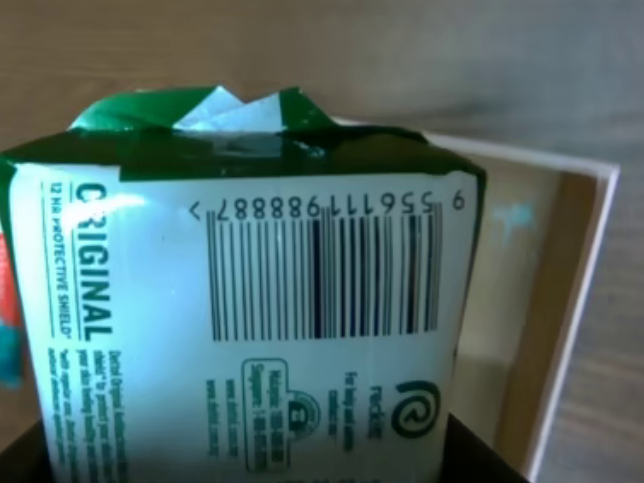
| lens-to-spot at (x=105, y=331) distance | 6.0 centimeters |
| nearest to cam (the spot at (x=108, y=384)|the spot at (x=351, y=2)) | The spot at (x=108, y=384) |
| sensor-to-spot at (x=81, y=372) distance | 6.1 centimeters |
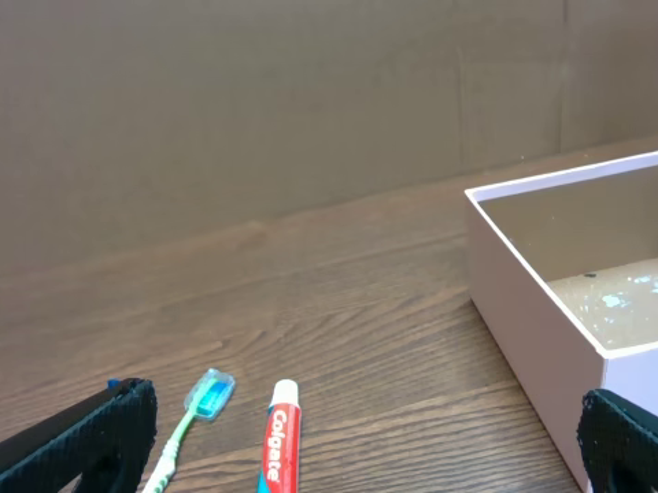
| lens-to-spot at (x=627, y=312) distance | 32.3 centimeters |
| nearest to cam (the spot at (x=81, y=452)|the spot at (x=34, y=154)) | The spot at (x=81, y=452) |
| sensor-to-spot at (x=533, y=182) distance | 32.5 centimeters |
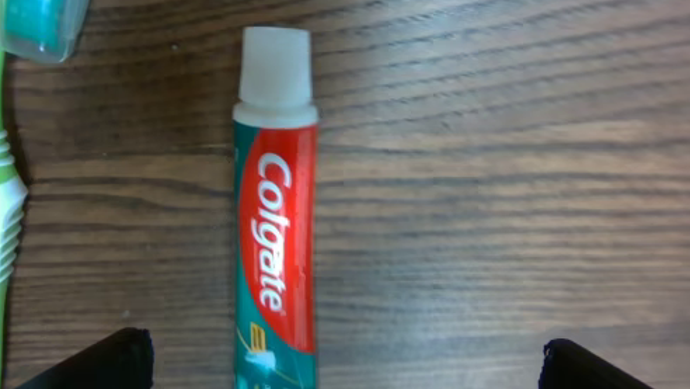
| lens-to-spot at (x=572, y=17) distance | 12.6 centimeters |
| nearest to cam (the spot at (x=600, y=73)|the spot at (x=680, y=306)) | The spot at (x=600, y=73) |
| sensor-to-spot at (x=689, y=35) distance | 12.8 centimeters |
